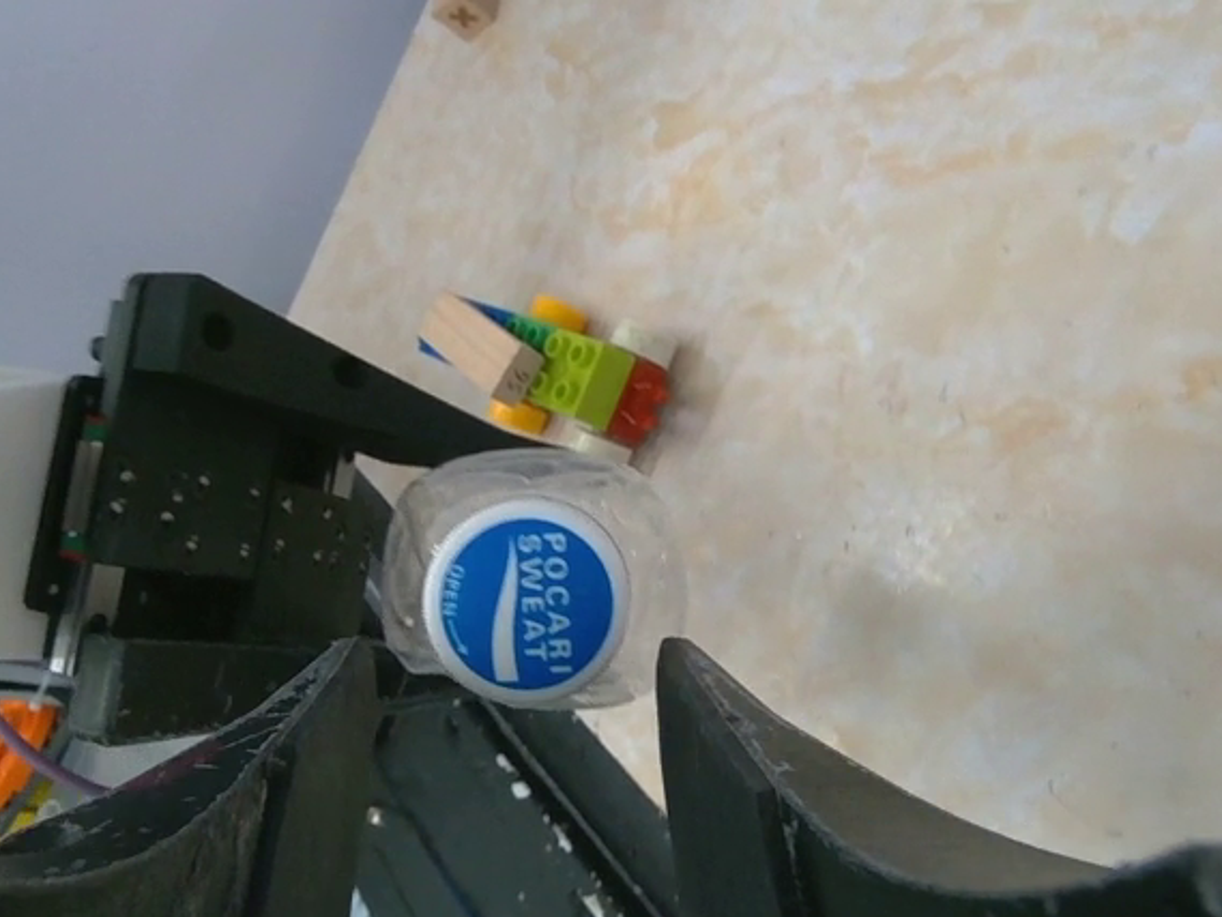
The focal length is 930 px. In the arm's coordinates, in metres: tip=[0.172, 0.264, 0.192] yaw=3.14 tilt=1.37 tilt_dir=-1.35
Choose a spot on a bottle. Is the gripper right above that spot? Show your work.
Bottle: at (531, 557)
Where the gripper would land: (985, 767)
Gap right in the image ~ 0.018 m (measured in the arm's xy plane; from this camera angle, the point appears left of the landing spot)
Gap up in the image ~ 0.007 m
Image right, in the arm's axes = (cos(yaw), sin(yaw)) = (cos(3.14), sin(3.14)) = (-1.000, 0.002)
Image up, in the arm's axes = (-sin(yaw), cos(yaw)) = (-0.002, -1.000)
Move = gap right * image right + gap up * image up = 0.018 * (-1.000, 0.002) + 0.007 * (-0.002, -1.000) = (-0.018, -0.007) m
Target = tip + move = (0.172, 0.264) + (-0.018, -0.007) = (0.154, 0.257) m
Distance to move = sqrt((-0.018)**2 + (-0.007)**2) = 0.019 m
Lined up (within 0.02 m)? 0.019 < 0.02, so yes
